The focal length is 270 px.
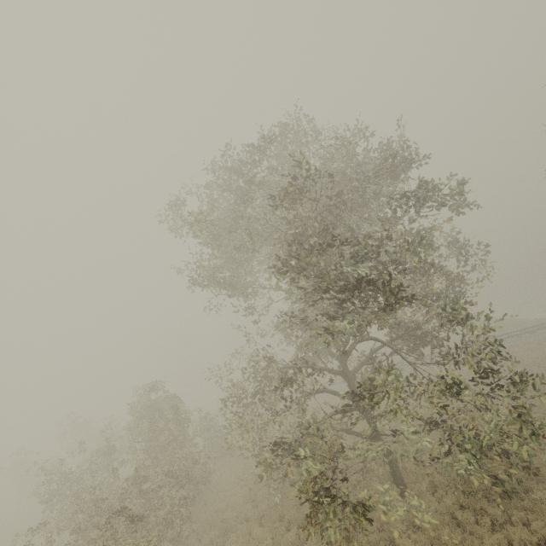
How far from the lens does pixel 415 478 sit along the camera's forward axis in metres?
12.0

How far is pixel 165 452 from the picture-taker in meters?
16.5

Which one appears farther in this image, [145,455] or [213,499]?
[213,499]

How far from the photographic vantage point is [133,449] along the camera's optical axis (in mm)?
15828

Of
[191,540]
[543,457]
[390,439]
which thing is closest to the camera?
[543,457]

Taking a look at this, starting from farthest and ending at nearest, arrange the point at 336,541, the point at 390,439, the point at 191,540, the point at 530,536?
the point at 390,439, the point at 191,540, the point at 530,536, the point at 336,541

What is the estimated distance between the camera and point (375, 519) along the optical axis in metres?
10.3

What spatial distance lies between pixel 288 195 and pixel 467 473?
1009 centimetres

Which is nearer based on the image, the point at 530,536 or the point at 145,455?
the point at 530,536

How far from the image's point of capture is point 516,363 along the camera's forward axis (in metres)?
6.91

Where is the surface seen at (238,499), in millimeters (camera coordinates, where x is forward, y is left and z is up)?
(14781, 1871, -12264)

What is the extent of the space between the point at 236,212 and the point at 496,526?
14535mm

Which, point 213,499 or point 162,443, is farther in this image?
point 213,499

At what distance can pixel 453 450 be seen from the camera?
8.76 metres

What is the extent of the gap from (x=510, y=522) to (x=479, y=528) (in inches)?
54.9

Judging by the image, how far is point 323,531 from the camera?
23.0 feet

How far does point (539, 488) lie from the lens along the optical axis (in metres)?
9.38

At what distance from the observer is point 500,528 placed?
29.0 feet

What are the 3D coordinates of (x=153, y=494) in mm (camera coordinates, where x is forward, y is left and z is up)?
(12914, 5670, -10472)
